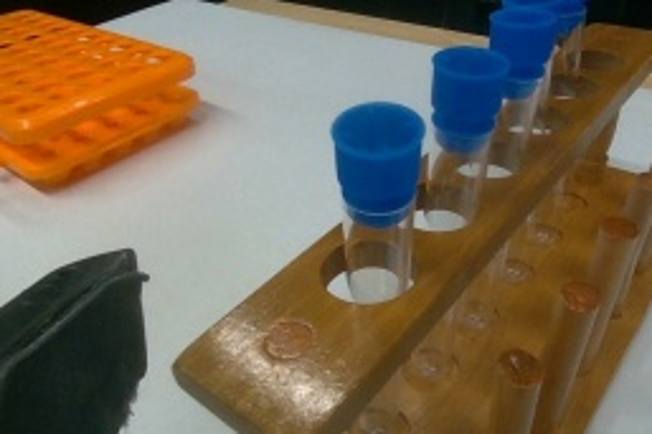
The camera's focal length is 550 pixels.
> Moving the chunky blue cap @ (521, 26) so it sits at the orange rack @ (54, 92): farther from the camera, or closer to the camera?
Farther
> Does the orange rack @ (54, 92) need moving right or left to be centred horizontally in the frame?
Right
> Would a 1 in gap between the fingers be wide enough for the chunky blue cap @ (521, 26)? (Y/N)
Y
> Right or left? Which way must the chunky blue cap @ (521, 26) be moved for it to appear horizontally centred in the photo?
Left
